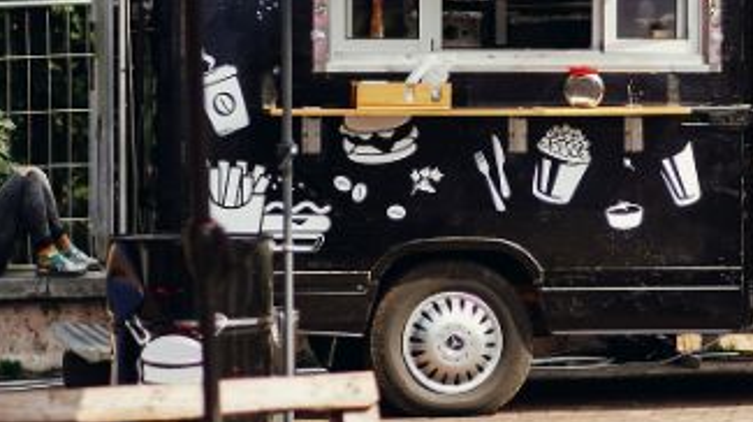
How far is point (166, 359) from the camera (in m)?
12.008
